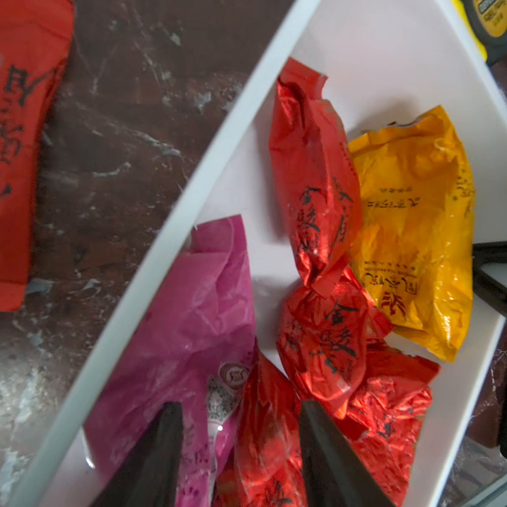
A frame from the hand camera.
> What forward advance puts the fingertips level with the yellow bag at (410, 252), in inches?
About 2.4 inches
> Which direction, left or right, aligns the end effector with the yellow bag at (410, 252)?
Right
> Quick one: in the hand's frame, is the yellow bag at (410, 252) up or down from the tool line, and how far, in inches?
1.0 inches up
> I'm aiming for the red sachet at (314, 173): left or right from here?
Right
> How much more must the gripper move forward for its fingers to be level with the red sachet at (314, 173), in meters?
About 0.062 meters
